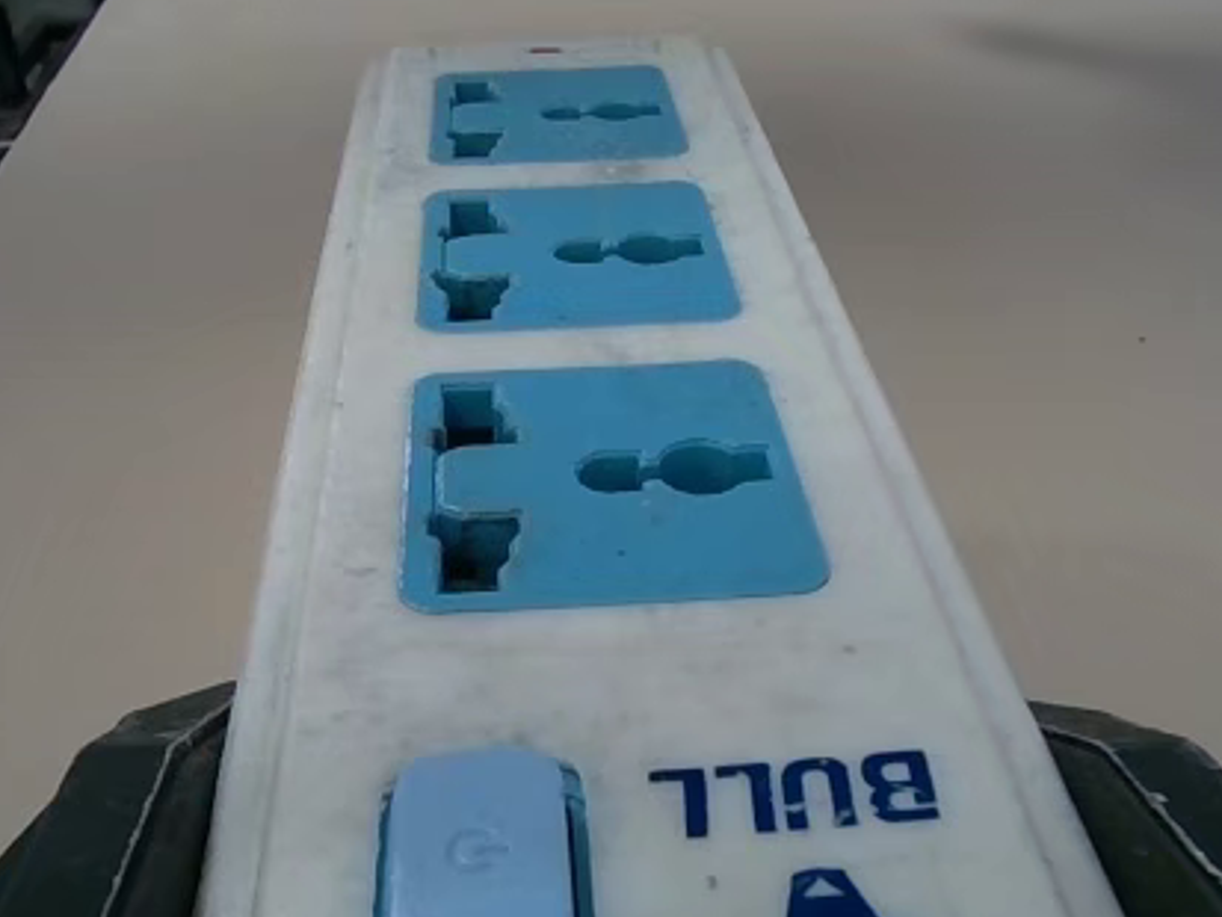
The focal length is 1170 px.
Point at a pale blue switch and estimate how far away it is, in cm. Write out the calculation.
Pixel: (477, 868)
Edges: (383, 891), (572, 891)
Size in the image = 572 - 383 = 189 px
Physical size ≈ 1.0 cm
Distance = focal length × physical size / size in the image = 1170 × 1.0 / 189 = 6.2 cm
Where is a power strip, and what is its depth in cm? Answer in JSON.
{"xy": [634, 717], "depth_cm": 7.4}
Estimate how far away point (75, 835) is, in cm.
7.0
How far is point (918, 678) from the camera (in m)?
0.076
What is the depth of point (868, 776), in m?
0.070
